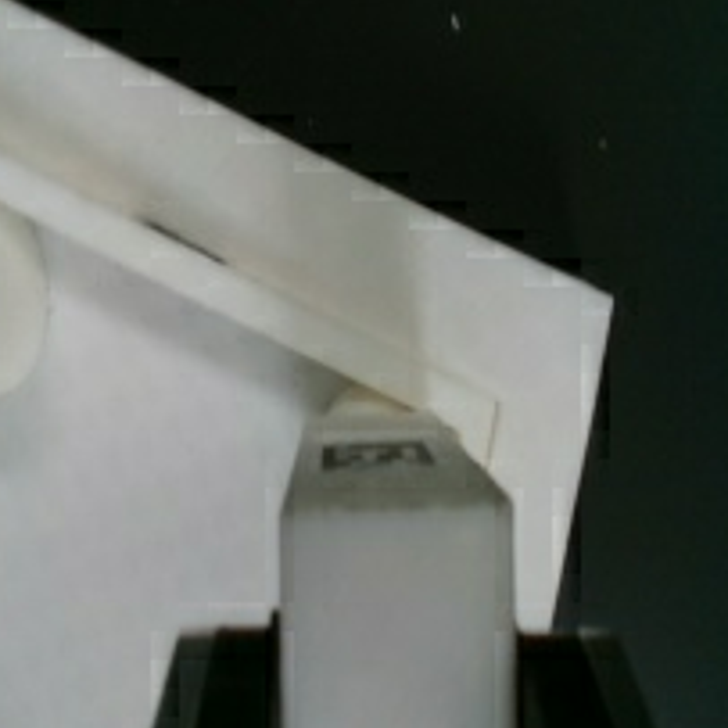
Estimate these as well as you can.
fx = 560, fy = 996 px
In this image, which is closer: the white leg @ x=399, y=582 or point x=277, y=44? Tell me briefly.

The white leg @ x=399, y=582 is nearer the lens.

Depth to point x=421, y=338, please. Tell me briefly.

It's about 139mm away.

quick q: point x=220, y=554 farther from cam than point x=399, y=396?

yes

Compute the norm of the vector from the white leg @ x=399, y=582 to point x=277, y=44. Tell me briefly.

About 118mm apart.

